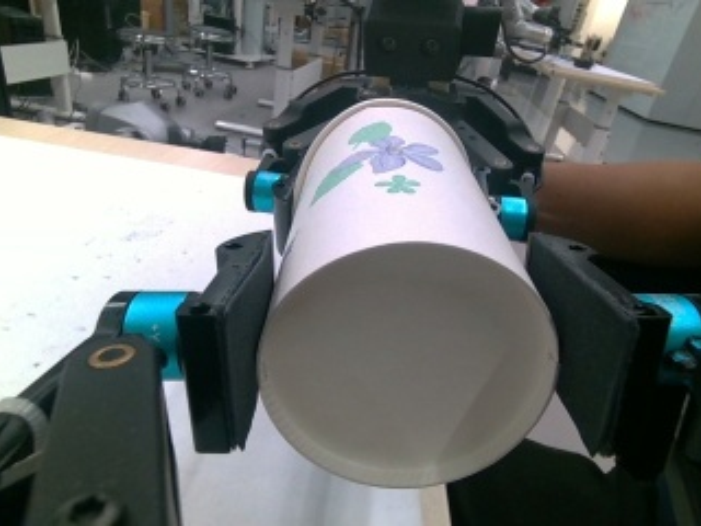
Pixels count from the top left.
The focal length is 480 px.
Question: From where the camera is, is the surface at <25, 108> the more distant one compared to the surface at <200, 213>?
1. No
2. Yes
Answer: 2

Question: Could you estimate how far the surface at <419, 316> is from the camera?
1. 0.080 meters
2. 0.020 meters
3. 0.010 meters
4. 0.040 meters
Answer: 1

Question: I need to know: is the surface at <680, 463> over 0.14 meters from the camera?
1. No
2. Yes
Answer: 1

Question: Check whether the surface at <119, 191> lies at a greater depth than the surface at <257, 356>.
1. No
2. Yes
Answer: 2

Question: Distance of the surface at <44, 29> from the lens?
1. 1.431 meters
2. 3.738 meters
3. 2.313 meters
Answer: 3

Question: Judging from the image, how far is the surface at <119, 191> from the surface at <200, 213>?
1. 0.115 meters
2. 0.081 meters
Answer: 2

